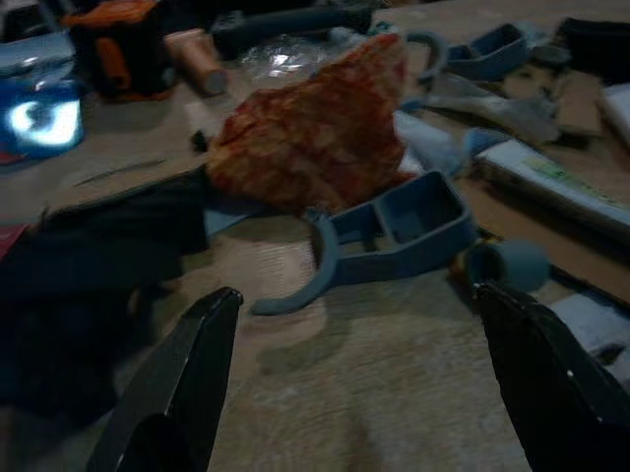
Query: What depth does the camera see pixel (x=88, y=442) at (centimeters)? Roughly is fine. Number only.
Result: 18
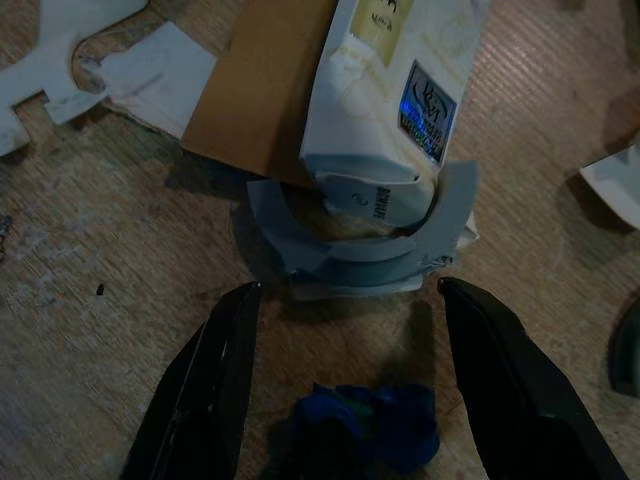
Query: What depth does the camera see the crumpled blue scrap at (x=365, y=425) at (centimeters)? Roughly is fine. Number only.
Result: 10
